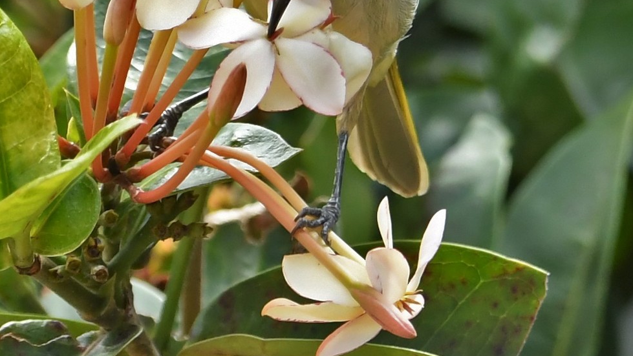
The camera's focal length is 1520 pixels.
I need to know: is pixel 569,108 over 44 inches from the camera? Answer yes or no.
No.
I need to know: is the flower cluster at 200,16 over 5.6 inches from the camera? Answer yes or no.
Yes.
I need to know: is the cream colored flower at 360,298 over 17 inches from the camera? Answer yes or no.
No.
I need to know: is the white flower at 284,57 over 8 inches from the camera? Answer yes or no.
Yes.
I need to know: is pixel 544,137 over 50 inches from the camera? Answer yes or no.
No.
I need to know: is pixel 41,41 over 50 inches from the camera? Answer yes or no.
No.
